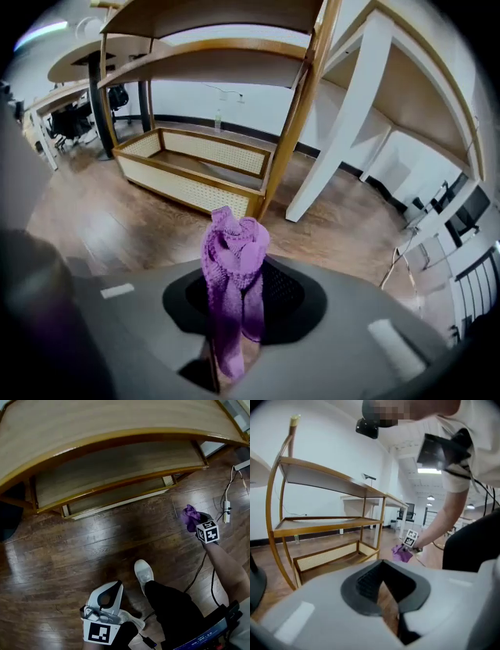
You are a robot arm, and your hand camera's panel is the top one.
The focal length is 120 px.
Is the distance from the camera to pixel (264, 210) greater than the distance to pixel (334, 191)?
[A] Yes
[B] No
[B]
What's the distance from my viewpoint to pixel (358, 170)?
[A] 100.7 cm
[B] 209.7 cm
[A]
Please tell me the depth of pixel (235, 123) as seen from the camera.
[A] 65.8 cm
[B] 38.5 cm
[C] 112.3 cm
[C]
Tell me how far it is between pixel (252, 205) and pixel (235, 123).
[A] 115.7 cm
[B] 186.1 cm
[A]
